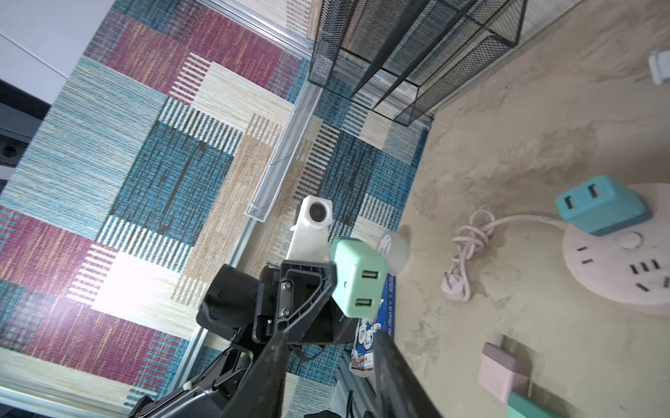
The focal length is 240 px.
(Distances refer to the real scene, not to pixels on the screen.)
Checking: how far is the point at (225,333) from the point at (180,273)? Best guess: 440 mm.
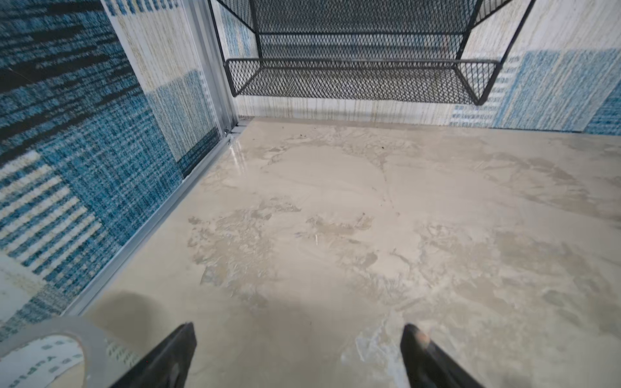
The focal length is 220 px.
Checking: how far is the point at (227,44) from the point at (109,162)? Best guess: 269 mm.
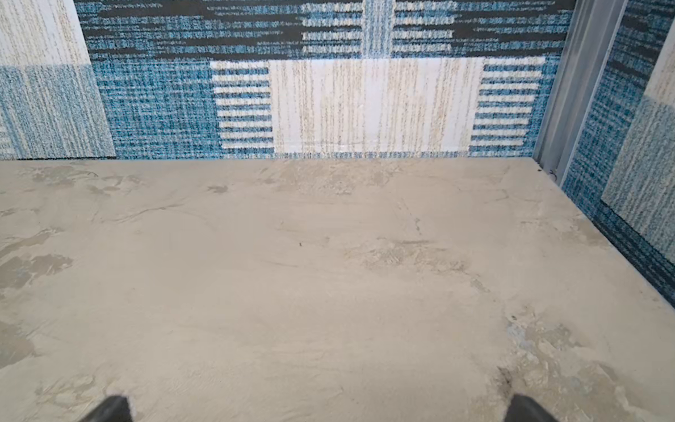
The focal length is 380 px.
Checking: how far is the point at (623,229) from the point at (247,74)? Best guess: 434 mm.
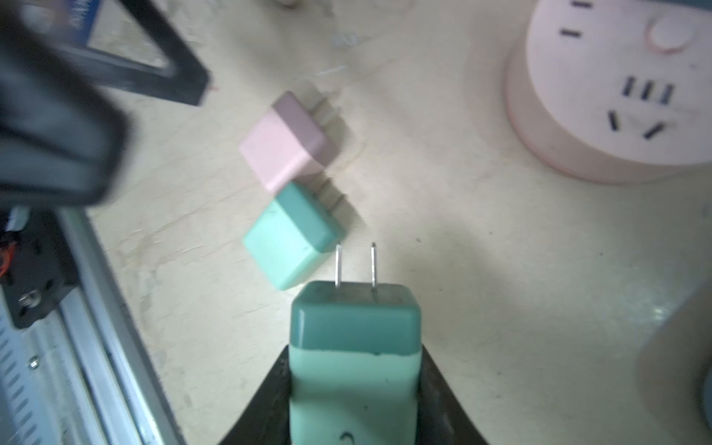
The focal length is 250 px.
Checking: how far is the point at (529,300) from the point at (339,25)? Best guess: 194 mm.
